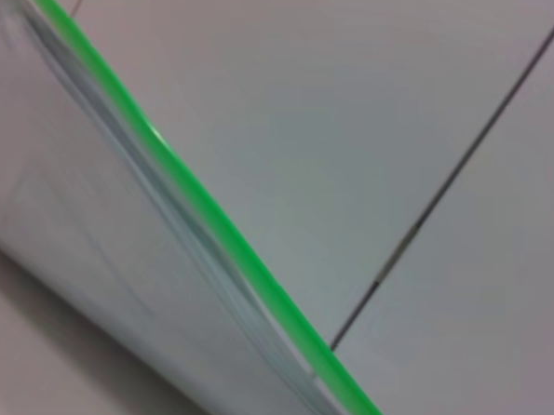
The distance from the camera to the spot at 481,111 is 36 centimetres.
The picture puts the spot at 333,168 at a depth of 39 centimetres.
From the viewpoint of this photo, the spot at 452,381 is 35 centimetres away.
